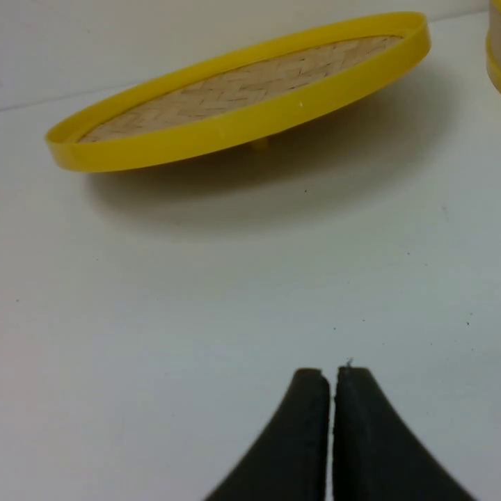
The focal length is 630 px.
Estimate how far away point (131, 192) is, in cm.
43.1
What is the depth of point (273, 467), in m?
0.081
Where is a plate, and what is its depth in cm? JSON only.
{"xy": [143, 140], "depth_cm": 31.0}
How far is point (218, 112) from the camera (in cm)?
45.1
